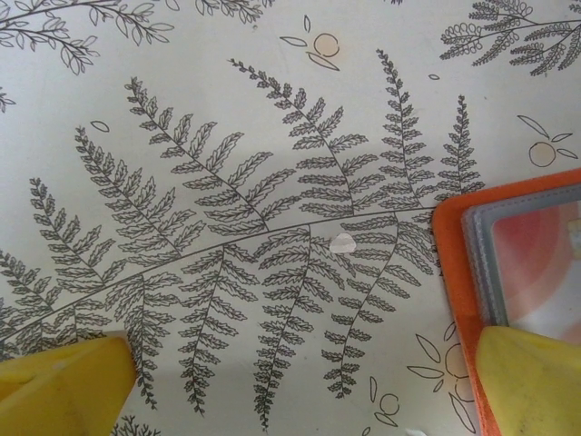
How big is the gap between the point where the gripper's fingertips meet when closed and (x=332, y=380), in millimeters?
15

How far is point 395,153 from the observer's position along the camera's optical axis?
0.340 feet

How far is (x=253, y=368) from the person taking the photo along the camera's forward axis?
97mm

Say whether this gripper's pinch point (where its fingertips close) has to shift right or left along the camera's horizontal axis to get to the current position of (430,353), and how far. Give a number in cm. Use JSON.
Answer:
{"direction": "right", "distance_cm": 3.8}

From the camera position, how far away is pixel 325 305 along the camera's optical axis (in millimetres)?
99

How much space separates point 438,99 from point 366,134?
0.025 metres

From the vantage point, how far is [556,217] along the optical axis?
98 mm

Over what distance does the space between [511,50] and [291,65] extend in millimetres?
69

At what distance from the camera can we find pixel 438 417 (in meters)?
0.100

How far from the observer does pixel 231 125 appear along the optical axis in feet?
0.328

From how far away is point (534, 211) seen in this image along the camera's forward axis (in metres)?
0.098

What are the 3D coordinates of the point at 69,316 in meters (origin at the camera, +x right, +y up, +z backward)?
(-0.060, -0.026, -0.094)

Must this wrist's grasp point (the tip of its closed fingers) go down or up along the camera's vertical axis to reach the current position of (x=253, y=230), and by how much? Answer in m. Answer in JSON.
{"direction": "up", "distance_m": 0.031}

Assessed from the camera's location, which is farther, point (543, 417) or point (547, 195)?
point (547, 195)

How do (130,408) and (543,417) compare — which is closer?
(543,417)

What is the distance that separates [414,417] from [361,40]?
11.1 cm

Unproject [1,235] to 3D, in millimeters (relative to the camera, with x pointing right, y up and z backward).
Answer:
(-78, -5, -93)

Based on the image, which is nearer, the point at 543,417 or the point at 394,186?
the point at 543,417

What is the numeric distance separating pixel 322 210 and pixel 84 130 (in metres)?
0.069

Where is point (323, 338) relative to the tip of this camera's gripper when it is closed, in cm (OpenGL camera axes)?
(0.7, 0.1, -0.5)

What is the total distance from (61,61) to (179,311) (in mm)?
76

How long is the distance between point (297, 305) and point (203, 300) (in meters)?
0.026

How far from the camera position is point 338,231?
10.1cm

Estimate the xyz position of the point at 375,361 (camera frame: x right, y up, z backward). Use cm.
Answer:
(2.3, -4.0, -10.0)

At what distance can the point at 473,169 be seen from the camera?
0.346ft
